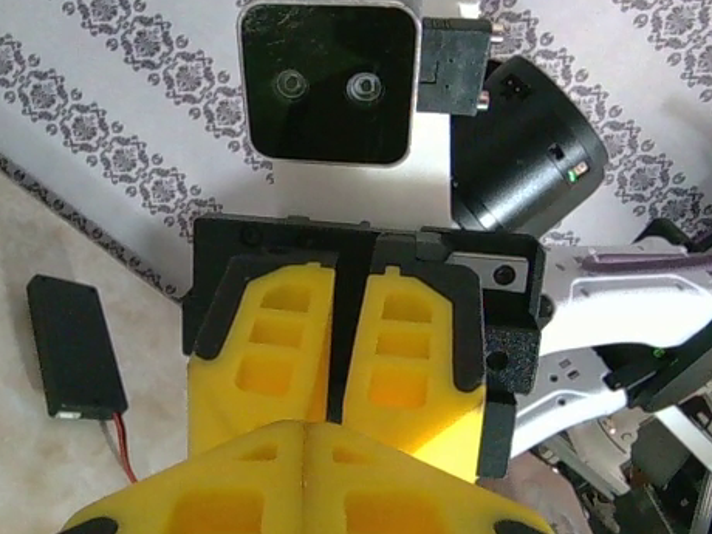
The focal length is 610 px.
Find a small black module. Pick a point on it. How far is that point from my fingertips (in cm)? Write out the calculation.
Where the fingertips would meet: pixel (304, 454), depth ≈ 9.4 cm
Small black module: pixel (81, 375), depth ≈ 52.4 cm
Forward = object depth - fingertip depth = 52.4 - 9.4 = 43.0 cm
Right of the fingertips ≈ -18.9 cm
Down from the fingertips ≈ 8.9 cm
Distance = √(forward² + right² + down²) = √(43.0² + (-18.9)² + 8.9²) = 47.8 cm
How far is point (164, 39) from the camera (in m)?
0.68
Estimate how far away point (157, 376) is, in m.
0.62
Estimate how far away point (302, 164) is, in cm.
17.4
